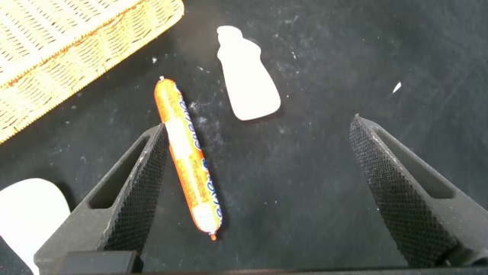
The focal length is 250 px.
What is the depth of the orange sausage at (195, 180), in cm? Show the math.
True span ≈ 17.5 cm
Opposite edges: (162, 78), (215, 239)
Span in the image = √((215 − 162)² + (239 − 78)²) = 169 px
Depth = focal length × true span / span in the image = 250 × 17.5 / 169 = 25.9 cm
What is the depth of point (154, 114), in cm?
27.5
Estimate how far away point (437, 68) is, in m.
0.352
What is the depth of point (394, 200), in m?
0.088
